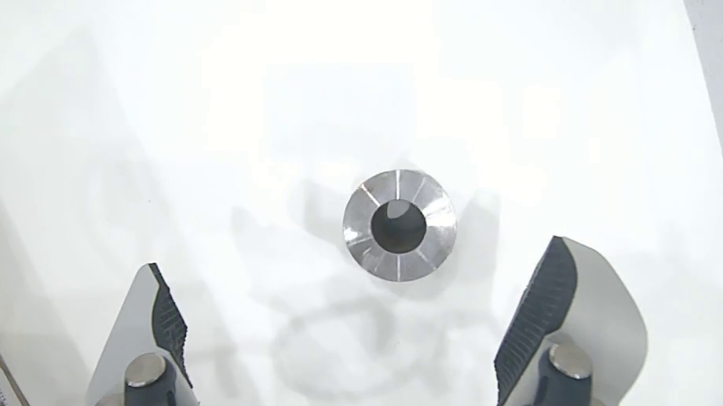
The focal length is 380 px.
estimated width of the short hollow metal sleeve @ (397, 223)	4 cm.
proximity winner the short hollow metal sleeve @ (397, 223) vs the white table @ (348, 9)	The short hollow metal sleeve.
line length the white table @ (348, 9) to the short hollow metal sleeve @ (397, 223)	10 cm.
